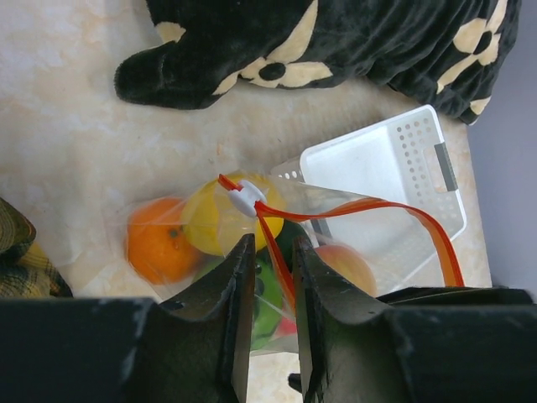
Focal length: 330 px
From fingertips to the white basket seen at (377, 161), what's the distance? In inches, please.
17.5 in
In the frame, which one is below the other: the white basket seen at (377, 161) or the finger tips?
the finger tips
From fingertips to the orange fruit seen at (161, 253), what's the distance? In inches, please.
6.2 in
